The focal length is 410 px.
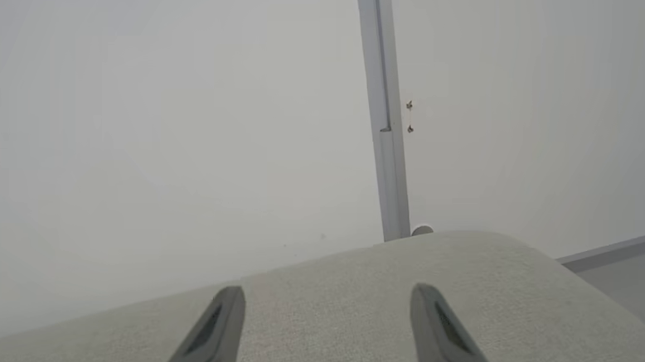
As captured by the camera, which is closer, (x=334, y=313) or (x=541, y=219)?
(x=334, y=313)

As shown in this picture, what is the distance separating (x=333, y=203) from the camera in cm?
67.6

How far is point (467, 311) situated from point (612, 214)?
753 millimetres

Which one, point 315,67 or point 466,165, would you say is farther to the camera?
point 466,165

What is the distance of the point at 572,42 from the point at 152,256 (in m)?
0.81

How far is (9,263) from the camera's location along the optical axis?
573mm

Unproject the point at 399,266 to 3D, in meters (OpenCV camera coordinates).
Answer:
(0.087, 0.097, 0.459)

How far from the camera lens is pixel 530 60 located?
749 millimetres

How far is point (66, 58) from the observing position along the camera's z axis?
52.2 centimetres

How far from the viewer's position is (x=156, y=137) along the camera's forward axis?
577 millimetres

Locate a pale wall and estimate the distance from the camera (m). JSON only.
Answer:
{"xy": [38, 95], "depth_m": 0.525}

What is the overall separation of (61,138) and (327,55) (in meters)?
0.38

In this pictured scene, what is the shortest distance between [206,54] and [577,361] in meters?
0.53

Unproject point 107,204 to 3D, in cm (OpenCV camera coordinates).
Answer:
(-31.0, 3.4, 58.6)

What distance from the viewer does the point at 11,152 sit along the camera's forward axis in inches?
21.05

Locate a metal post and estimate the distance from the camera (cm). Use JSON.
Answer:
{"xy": [380, 79], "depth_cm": 67.8}

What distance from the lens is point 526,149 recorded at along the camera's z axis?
2.642ft

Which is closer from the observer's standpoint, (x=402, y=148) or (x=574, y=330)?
(x=574, y=330)

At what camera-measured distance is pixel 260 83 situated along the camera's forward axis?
594mm
